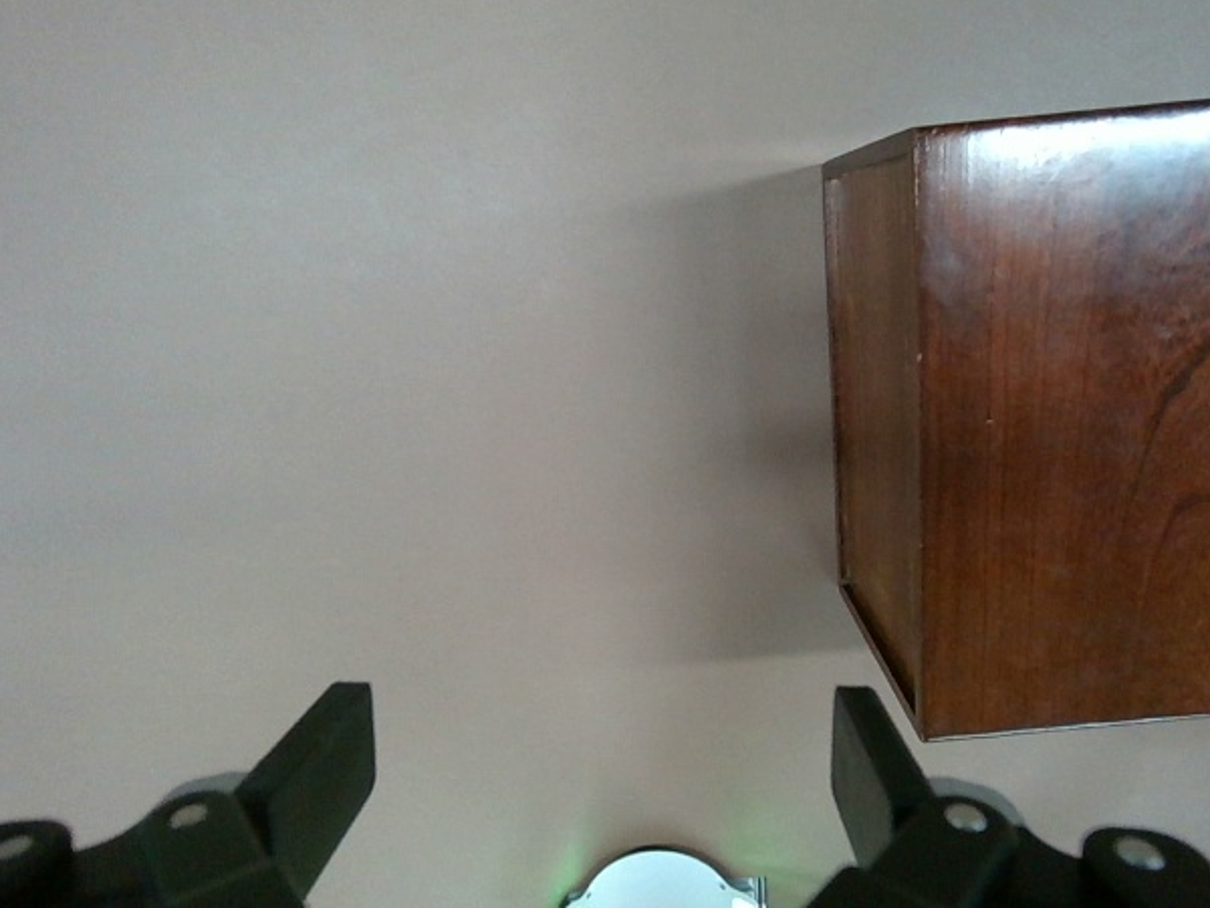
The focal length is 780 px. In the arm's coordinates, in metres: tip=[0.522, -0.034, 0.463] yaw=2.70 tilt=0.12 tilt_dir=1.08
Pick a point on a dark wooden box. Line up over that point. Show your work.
Dark wooden box: at (1059, 291)
Spot straight below the gripper: (641, 387)
Gap right in the picture ~ 0.222 m
Gap up in the picture ~ 0.078 m
Picture right, in the arm's axes = (cos(yaw), sin(yaw)) = (cos(2.70), sin(2.70)) = (-0.904, 0.427)
Picture up, in the arm's axes = (-sin(yaw), cos(yaw)) = (-0.427, -0.904)
Move = gap right * picture right + gap up * picture up = 0.222 * (-0.904, 0.427) + 0.078 * (-0.427, -0.904) = (-0.234, 0.024) m
New position = tip + move = (0.522, -0.034) + (-0.234, 0.024) = (0.288, -0.010) m
Length of the move = sqrt((-0.234)**2 + 0.024**2) = 0.235 m
Lined up before the move (within 0.02 m)? 0.235 >= 0.02, so no
